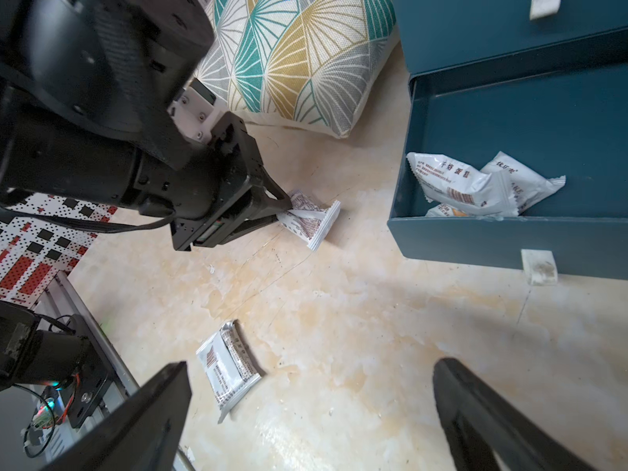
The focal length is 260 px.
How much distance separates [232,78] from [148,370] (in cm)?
37.5

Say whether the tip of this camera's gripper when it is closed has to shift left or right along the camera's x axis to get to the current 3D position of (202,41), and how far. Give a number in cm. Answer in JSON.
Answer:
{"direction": "left", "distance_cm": 4.7}

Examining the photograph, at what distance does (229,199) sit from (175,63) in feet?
0.305

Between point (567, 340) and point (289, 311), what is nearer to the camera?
point (567, 340)

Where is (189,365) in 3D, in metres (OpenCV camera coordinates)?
(-0.145, 0.140, 0.304)

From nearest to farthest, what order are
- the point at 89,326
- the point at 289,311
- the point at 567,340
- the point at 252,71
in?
the point at 567,340, the point at 289,311, the point at 252,71, the point at 89,326

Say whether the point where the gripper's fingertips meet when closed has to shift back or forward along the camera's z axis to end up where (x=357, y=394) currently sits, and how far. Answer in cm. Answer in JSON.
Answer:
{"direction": "forward", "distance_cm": 12.1}

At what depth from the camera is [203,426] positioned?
0.264 m

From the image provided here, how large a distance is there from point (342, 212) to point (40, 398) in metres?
0.474

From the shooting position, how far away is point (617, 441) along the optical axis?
0.152 metres

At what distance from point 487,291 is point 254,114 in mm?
337

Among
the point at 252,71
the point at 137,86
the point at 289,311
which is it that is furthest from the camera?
the point at 252,71

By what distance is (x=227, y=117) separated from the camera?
20.4cm

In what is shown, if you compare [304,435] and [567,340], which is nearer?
[567,340]

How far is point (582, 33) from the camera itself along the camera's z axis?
0.184 m

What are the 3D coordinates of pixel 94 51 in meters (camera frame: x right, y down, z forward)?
(-0.087, -0.068, 0.101)

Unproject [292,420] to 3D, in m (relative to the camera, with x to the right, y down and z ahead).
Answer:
(-0.019, 0.149, 0.230)

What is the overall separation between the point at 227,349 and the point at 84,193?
0.607ft

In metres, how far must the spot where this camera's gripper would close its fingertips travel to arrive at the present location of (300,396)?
0.164

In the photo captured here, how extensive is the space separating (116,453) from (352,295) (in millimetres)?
212

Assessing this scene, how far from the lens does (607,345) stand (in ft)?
0.558

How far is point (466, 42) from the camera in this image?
0.686ft

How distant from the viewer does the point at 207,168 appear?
0.621ft

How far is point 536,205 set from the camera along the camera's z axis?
220 millimetres

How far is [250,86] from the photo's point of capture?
345mm

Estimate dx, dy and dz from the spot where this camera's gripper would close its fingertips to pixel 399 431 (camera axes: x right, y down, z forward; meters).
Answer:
(0.064, 0.084, 0.099)

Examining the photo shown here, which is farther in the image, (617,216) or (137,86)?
(617,216)
